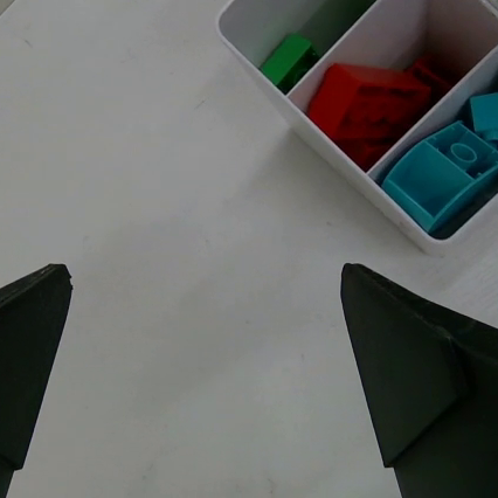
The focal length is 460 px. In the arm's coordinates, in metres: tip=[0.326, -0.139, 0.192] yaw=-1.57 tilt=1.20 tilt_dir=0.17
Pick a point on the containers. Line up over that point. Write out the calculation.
Containers: pixel (304, 125)
Spot straight below the gripper: (318, 313)
Gap right in the image ≈ 0.018 m (measured in the arm's xy plane; from this camera angle, the point appears left of the landing spot)
Gap up in the image ≈ 0.089 m
Image right, in the arm's axes = (cos(yaw), sin(yaw)) = (cos(-1.57), sin(-1.57)) = (0.001, -1.000)
Image up, in the arm's axes = (-sin(yaw), cos(yaw)) = (1.000, 0.001)
Move = gap right * image right + gap up * image up = 0.018 * (0.001, -1.000) + 0.089 * (1.000, 0.001) = (0.089, -0.018) m
New position = tip + move = (0.326, -0.139) + (0.089, -0.018) = (0.415, -0.157) m
Distance to move = sqrt(0.089^2 + (-0.018)^2) = 0.091 m
Lined up before moving (within 0.02 m)? 0.091 >= 0.02, so no
